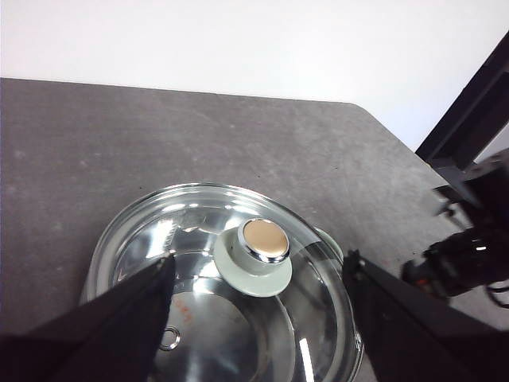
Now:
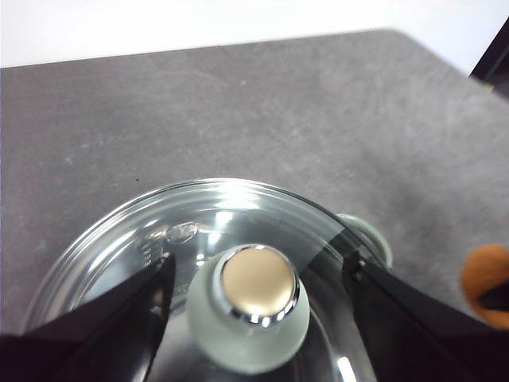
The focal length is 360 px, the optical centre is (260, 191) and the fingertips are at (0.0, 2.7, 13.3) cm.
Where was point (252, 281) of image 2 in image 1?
[261, 238]
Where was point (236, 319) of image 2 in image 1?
[251, 258]
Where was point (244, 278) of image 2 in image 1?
[257, 237]
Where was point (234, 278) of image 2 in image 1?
[251, 235]
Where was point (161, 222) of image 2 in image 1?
[180, 210]
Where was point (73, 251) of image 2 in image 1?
[112, 225]
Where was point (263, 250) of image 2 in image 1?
[269, 223]
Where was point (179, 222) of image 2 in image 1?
[193, 213]
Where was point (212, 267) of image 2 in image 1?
[230, 233]
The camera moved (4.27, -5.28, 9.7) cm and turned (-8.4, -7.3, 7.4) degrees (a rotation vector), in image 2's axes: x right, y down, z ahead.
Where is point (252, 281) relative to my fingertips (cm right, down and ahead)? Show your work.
Same point in image 1: (261, 238)
Lens distortion: small
Without the rotation = (261, 238) rotated by (8.4, 7.3, -7.4) degrees = (310, 182)
Disparity in y = 182 - 281 = -99 px
Pixels from centre = 182 - 191 = -9 px
Depth = (focal length · move down - pixels from centre · move ahead) / disparity = (360 · (-5.28) - (-9) · 9.7) / (-99) = (-1900.8 - (-87.3)) / (-99) = -1813.5 / (-99) = 18.3 cm
Right of the camera = (x - centre x) · depth / focal length = (252 - 260) · 18.3 / 360 = -0.4 cm
Down from the camera = (y - centre y) · depth / focal length = (281 - 191) · 18.3 / 360 = 4.6 cm
Offset = (right, down, depth) - fingertips = (-0.4, 4.6, 18.3) - (0.0, 2.7, 13.3) = (-0.4, 1.9, 5.0) cm
Between the fingers? no
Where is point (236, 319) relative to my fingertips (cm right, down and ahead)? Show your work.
Same point in image 1: (251, 258)
Lens distortion: small
Without the rotation = (251, 258) rotated by (8.4, 7.3, -7.4) degrees = (302, 202)
Disparity in y = 202 - 319 = -117 px
Pixels from centre = 202 - 191 = 11 px
Depth = (focal length · move down - pixels from centre · move ahead) / disparity = (360 · (-5.28) - 11 · 9.7) / (-117) = (-1900.8 - 106.7) / (-117) = -2007.5 / (-117) = 17.2 cm
Right of the camera = (x - centre x) · depth / focal length = (236 - 260) · 17.2 / 360 = -1.1 cm
Down from the camera = (y - centre y) · depth / focal length = (319 - 191) · 17.2 / 360 = 6.1 cm
Offset = (right, down, depth) - fingertips = (-1.1, 6.1, 17.2) - (0.0, 2.7, 13.3) = (-1.1, 3.4, 3.9) cm
Between the fingers? no
